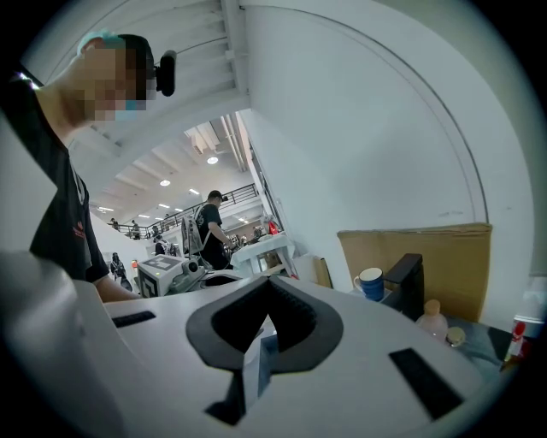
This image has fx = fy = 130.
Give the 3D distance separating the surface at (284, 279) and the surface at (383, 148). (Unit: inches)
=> Approximately 16.3in
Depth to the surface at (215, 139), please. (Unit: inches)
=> Approximately 186.5in
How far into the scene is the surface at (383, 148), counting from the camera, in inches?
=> Approximately 10.5in
